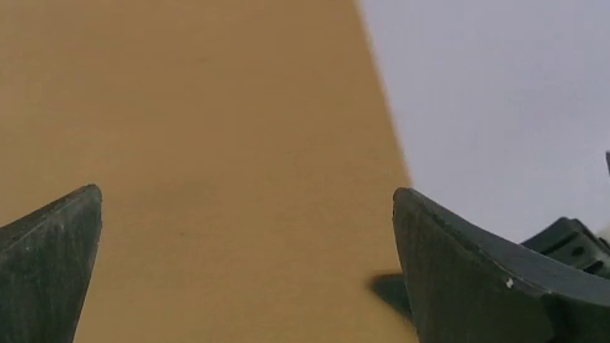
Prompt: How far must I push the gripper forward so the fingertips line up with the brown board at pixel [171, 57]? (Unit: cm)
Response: 14.1cm

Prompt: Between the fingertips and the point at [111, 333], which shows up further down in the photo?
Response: the point at [111, 333]

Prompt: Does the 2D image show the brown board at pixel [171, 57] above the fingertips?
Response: yes

